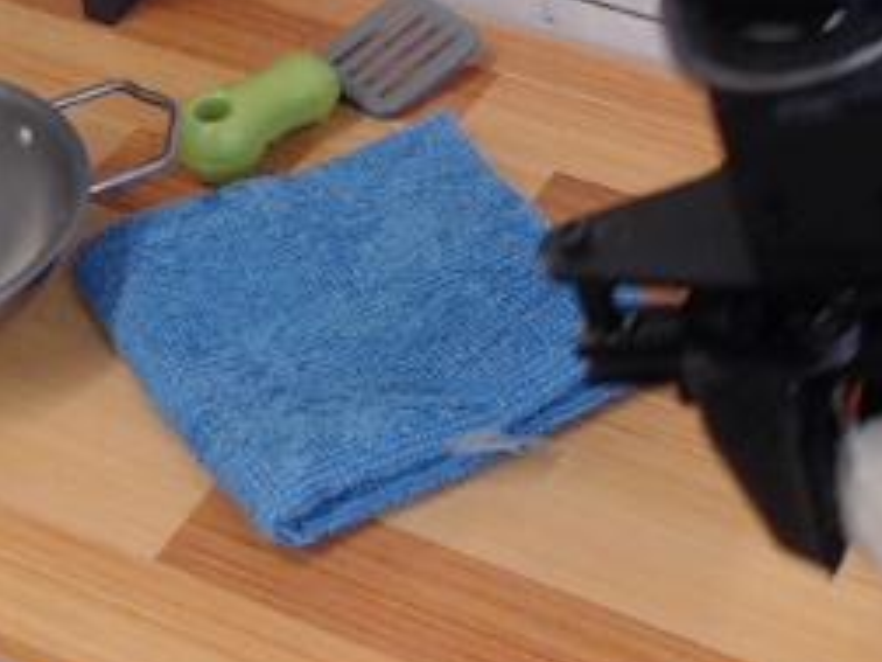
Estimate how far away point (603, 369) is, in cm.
34.8
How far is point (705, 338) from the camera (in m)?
0.331
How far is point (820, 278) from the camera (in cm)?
31.1
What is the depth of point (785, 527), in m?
0.353
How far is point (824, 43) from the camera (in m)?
0.275
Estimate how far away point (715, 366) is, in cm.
32.8
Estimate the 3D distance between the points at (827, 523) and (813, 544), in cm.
0.4
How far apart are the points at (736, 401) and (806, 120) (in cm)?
5.7
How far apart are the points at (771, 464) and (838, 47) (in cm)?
8.7
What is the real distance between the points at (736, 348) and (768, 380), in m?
0.007
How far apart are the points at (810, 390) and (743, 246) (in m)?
0.035
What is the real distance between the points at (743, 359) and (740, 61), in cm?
6.2
